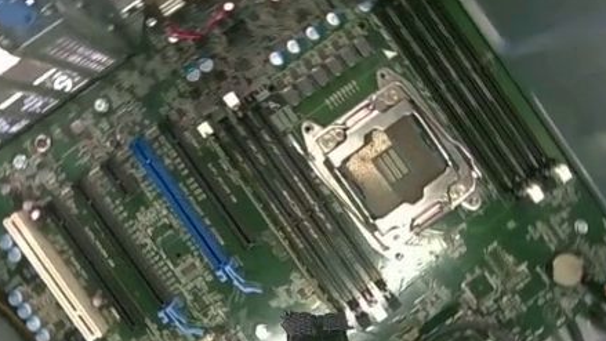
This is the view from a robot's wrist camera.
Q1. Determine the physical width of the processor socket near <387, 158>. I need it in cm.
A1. 7.5 cm

